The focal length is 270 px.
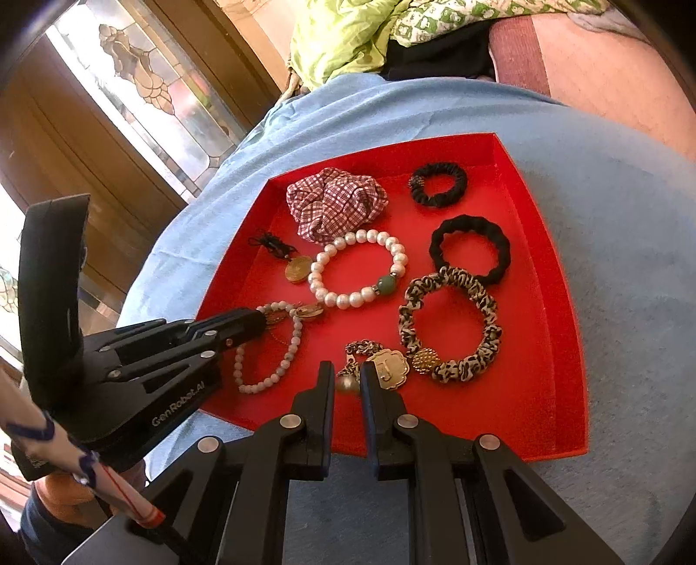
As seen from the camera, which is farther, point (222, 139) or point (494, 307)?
point (222, 139)

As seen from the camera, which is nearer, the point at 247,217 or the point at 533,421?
the point at 533,421

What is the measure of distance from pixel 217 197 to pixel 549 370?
0.47 m

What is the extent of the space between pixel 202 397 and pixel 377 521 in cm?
10.4

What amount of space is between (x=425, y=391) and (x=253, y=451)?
0.306 ft

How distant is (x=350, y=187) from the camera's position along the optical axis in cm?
18.8

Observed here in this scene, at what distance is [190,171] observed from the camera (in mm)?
748

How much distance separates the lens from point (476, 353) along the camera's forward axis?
0.12m

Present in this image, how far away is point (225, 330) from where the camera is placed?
5.97 inches

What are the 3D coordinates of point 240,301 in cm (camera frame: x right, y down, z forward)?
(-8.9, 0.1, 21.9)

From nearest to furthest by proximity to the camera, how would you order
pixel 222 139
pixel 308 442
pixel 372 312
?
pixel 308 442, pixel 372 312, pixel 222 139

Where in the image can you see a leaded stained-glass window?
(144, 87)

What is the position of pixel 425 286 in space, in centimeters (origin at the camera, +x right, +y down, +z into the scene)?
(4.4, -0.7, 13.9)

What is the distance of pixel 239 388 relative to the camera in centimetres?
16.8

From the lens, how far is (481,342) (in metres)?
0.12

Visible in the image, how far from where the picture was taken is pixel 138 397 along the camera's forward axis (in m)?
0.08

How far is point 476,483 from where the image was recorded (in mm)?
55

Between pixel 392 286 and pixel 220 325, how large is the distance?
0.11m
